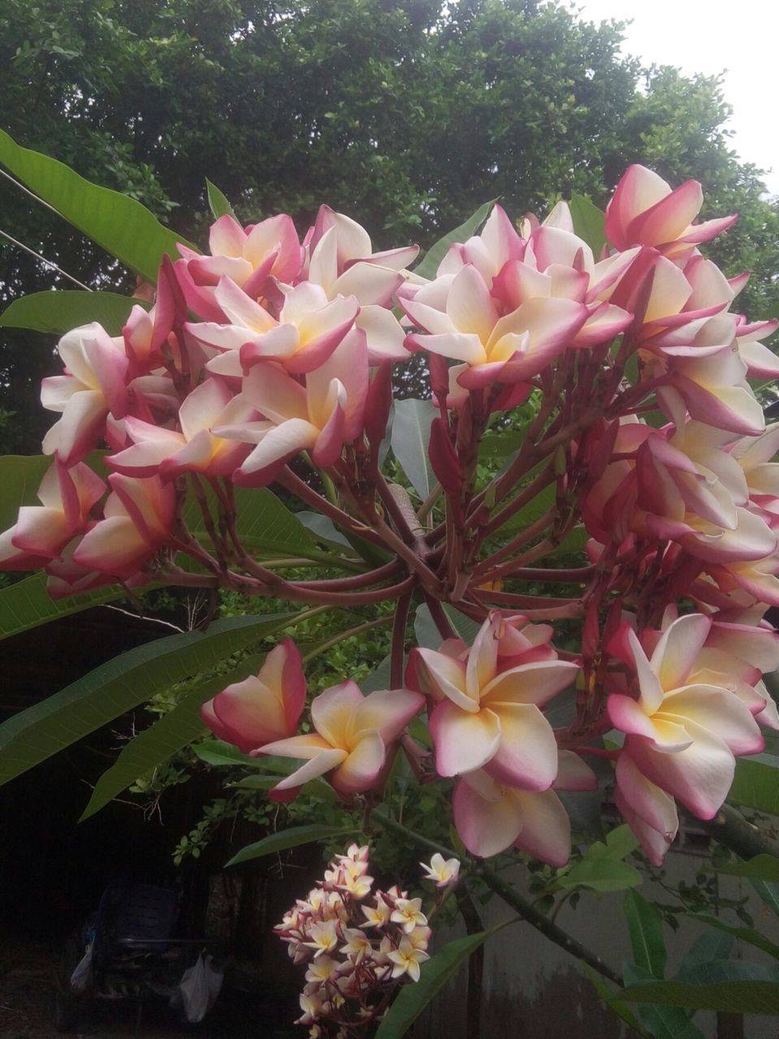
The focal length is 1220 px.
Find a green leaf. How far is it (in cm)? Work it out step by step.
Position in the image: (167, 735)
Endpoints: (80, 821), (284, 626)
Size in the image = √((284 - 80)² + (821 - 626)²) = 282 px
Real size ≈ 20.3 cm
Depth = focal length · real size / size in the image = 1220 · 20.3 / 282 = 87.8 cm
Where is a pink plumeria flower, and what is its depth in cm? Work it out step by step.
Position in the image: (682, 720)
Endpoints: (659, 639), (711, 816)
Size in the image = √((711 - 659)² + (816 - 639)²) = 184 px
Real size ≈ 8.8 cm
Depth = focal length · real size / size in the image = 1220 · 8.8 / 184 = 58.3 cm
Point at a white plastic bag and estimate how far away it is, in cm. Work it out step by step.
Position in the image: (200, 988)
Endpoints: (190, 1023), (208, 956)
Size in the image = √((208 - 190)² + (1023 - 956)²) = 69 px
Real size ≈ 26.5 cm
Depth = focal length · real size / size in the image = 1220 · 26.5 / 69 = 468.6 cm
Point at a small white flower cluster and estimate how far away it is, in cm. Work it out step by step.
Position in the image: (355, 945)
Endpoints: (323, 1036), (367, 849)
Size in the image = √((367 - 323)² + (1036 - 849)²) = 192 px
Real size ≈ 24.1 cm
Depth = focal length · real size / size in the image = 1220 · 24.1 / 192 = 153.1 cm
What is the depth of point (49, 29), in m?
3.406
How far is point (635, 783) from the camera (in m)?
0.589
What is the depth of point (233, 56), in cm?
407.9
